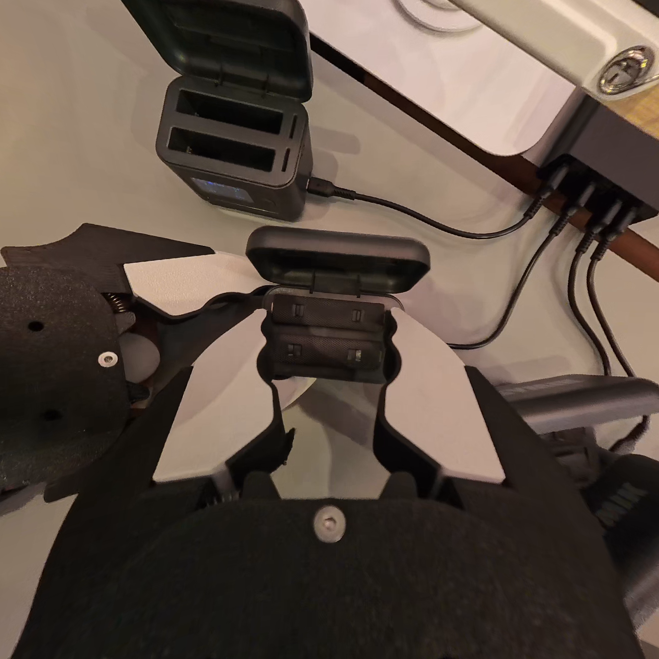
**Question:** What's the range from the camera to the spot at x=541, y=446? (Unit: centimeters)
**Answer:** 6.6 cm or so.

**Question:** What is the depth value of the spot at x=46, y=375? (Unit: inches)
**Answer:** The depth is 3.7 in.

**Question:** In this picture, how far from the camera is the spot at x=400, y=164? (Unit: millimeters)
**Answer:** Maybe 193 mm.

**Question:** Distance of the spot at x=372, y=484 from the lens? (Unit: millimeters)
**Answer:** 197 mm from the camera.

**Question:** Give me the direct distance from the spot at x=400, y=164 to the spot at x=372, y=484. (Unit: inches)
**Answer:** Looks like 8.9 in.

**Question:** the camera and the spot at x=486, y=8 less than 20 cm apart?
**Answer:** yes

